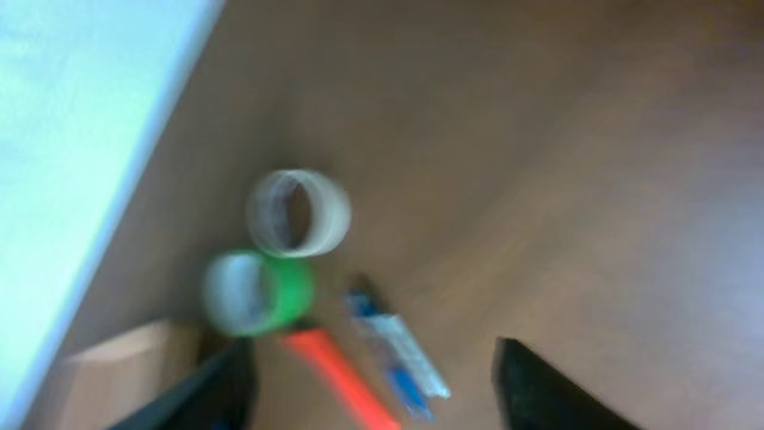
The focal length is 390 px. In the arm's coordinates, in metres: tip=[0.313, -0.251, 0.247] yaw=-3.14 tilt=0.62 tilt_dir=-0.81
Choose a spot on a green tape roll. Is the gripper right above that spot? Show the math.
Green tape roll: pixel (258, 284)
Where the gripper would land: (513, 258)
Offset right in the picture ≈ -0.283 m
Offset up in the picture ≈ -0.047 m
Picture right, in the arm's axes = (cos(yaw), sin(yaw)) = (cos(-3.14), sin(-3.14)) = (-1.000, -0.002)
Picture up, in the arm's axes = (-sin(yaw), cos(yaw)) = (0.002, -1.000)
Move = offset right × picture right + offset up × picture up = -0.283 × (-1.000, -0.002) + (-0.047) × (0.002, -1.000) = (0.283, 0.048) m
Target = tip + move = (0.313, -0.251) + (0.283, 0.048) = (0.596, -0.203) m
Distance to move = √(0.283² + 0.048²) = 0.287 m
Lined up (within 0.02 m)? 0.287 ≥ 0.02, so no
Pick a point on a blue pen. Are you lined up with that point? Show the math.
Blue pen: pixel (364, 309)
Where the gripper would land: (513, 258)
Offset right in the picture ≈ -0.142 m
Offset up in the picture ≈ -0.059 m
Picture right, in the arm's axes = (cos(yaw), sin(yaw)) = (cos(-3.14), sin(-3.14)) = (-1.000, -0.002)
Picture up, in the arm's axes = (-sin(yaw), cos(yaw)) = (0.002, -1.000)
Move = offset right × picture right + offset up × picture up = -0.142 × (-1.000, -0.002) + (-0.059) × (0.002, -1.000) = (0.142, 0.059) m
Target = tip + move = (0.313, -0.251) + (0.142, 0.059) = (0.455, -0.192) m
Distance to move = √(0.142² + 0.059²) = 0.154 m
Lined up (within 0.02 m)? 0.154 ≥ 0.02, so no
